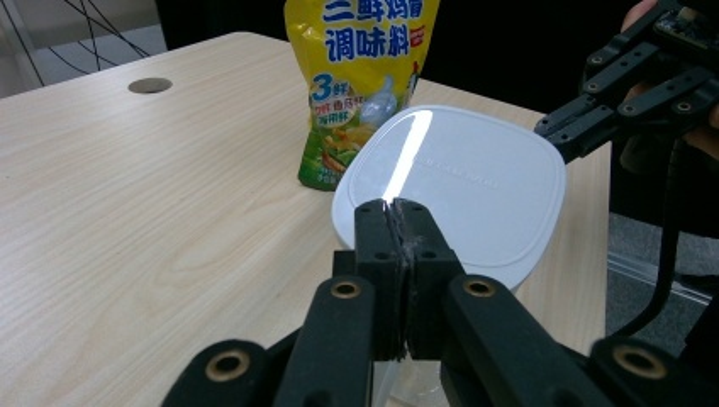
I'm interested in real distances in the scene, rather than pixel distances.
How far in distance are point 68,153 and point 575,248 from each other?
440 millimetres

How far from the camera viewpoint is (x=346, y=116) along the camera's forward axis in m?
0.284

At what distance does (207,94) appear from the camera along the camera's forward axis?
1.434 feet

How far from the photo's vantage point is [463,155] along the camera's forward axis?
0.514ft

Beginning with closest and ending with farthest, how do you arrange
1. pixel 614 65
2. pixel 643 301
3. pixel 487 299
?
pixel 487 299 < pixel 614 65 < pixel 643 301

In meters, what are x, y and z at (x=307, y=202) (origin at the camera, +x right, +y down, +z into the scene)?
(-0.043, -0.001, 0.304)

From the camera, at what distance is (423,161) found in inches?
6.08

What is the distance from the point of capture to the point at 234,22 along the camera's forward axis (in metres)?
1.121

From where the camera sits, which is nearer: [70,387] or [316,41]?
[70,387]

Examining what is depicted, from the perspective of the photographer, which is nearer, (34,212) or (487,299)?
(487,299)

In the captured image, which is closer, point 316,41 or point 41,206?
point 316,41

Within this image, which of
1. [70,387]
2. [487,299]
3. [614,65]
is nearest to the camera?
[487,299]

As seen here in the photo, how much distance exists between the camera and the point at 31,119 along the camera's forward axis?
0.358 meters

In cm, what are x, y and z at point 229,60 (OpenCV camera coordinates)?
(-18.6, -20.5, 52.4)

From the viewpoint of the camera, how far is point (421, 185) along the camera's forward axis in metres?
0.143

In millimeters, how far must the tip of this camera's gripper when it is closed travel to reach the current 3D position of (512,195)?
54

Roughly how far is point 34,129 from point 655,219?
5.181 ft

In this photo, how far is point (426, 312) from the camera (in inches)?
3.15

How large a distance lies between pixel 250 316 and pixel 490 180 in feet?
0.523

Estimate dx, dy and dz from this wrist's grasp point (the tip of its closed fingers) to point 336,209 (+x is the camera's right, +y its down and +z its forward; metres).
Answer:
(-0.018, -0.005, 0.023)

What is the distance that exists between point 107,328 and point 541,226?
0.749ft

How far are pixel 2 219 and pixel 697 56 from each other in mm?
444

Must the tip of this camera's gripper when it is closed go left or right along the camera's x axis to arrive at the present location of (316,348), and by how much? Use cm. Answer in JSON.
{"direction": "left", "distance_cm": 1.6}

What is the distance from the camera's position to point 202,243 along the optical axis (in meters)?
0.260

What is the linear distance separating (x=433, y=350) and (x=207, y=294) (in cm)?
18.6

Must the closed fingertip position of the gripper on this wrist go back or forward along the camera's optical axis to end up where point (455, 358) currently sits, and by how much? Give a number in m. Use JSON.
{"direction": "back", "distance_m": 0.041}

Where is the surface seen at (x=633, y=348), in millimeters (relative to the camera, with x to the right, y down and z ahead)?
(42, 22, 56)
